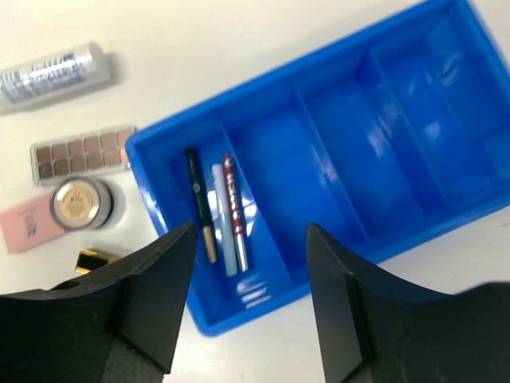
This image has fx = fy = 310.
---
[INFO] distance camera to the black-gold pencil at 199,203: 13.7 inches
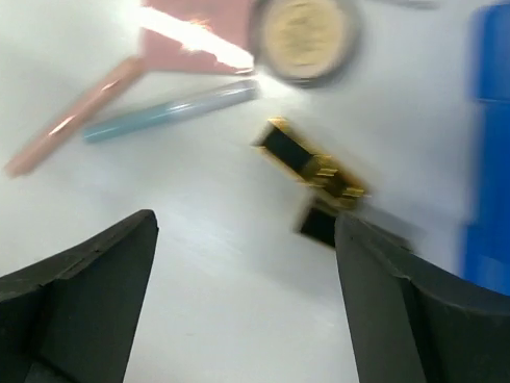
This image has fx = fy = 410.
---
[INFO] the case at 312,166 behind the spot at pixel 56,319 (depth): 6.6 inches
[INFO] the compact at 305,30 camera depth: 9.0 inches
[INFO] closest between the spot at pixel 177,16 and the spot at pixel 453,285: the spot at pixel 453,285
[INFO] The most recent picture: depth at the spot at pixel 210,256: 11.7 inches
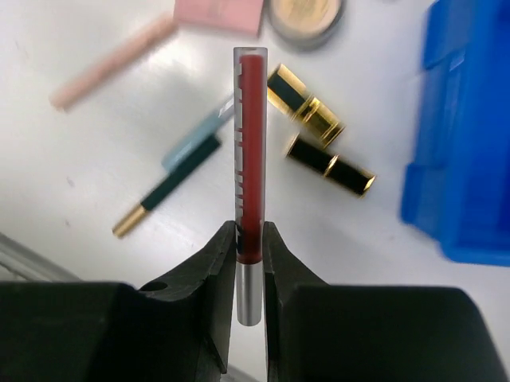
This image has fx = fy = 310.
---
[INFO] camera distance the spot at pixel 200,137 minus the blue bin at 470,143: 3.2 inches
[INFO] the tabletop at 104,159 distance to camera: 11.4 inches
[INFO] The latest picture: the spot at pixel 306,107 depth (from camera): 10.0 inches
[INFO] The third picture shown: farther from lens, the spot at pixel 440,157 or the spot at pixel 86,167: the spot at pixel 86,167
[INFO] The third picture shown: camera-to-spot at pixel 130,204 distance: 11.6 inches
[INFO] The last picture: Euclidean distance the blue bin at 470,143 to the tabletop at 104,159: 11.5 inches
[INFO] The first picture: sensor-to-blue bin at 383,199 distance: 13.8 inches
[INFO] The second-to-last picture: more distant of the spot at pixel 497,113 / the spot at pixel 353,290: the spot at pixel 497,113
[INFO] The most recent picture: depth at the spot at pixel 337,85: 10.6 inches
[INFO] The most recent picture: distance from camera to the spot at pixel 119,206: 11.6 inches
